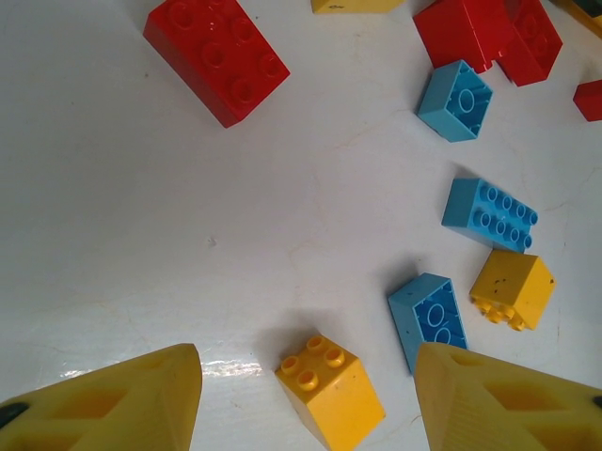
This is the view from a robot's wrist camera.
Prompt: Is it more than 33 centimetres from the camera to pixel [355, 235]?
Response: Nope.

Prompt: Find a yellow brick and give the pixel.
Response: [329, 389]

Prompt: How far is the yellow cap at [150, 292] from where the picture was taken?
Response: I don't see a yellow cap.

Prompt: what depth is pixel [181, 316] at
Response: Roughly 15.8 centimetres from the viewpoint.

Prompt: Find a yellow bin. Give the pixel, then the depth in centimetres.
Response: I don't see a yellow bin.

